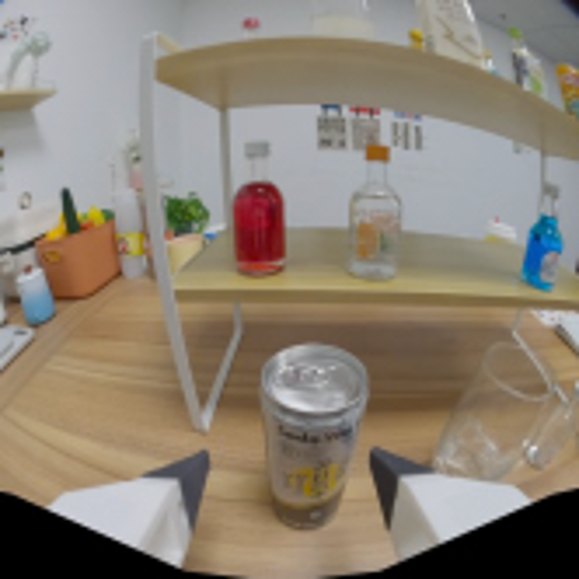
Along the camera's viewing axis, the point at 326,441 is 13.0 cm out.
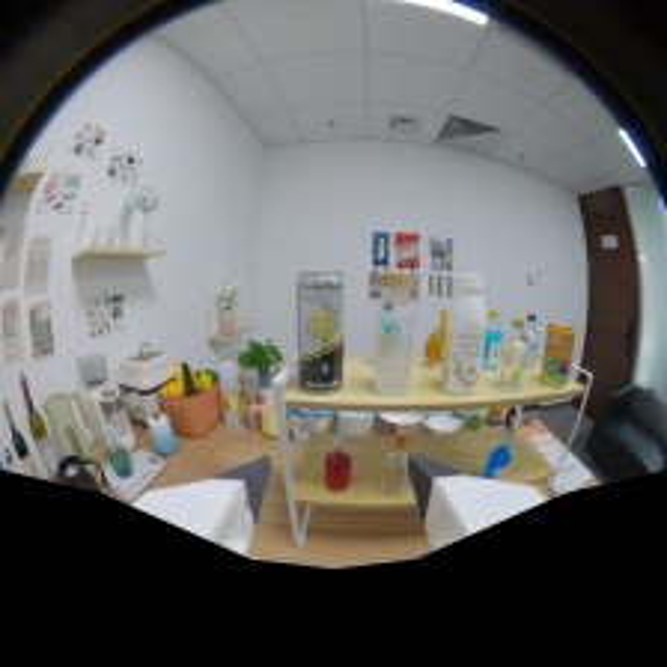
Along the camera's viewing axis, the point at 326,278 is 27.9 cm out.
